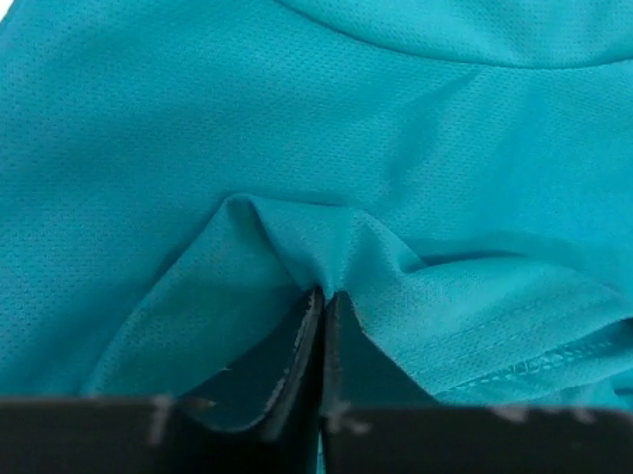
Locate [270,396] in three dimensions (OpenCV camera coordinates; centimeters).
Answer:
(-0.6, 2.2, 7.8)

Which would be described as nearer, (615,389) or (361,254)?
(361,254)

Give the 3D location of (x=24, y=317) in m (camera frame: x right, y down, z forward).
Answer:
(-0.065, 0.018, 0.126)

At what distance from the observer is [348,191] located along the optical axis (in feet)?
0.516

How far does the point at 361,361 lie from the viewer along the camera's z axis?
0.304 feet

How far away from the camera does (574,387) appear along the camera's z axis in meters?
0.191

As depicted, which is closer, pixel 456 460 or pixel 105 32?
pixel 456 460

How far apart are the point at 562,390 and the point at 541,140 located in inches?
3.44

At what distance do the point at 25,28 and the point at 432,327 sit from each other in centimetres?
12.7

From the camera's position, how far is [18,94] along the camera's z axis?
118 millimetres

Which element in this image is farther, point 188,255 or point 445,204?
point 445,204

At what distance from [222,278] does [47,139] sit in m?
0.052

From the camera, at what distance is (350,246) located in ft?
0.505

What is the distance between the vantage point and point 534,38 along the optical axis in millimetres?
164

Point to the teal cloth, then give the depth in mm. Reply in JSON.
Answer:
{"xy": [324, 77], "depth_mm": 147}

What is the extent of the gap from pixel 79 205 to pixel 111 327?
0.101ft

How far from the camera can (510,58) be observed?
16.4cm

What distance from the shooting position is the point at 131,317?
138 mm
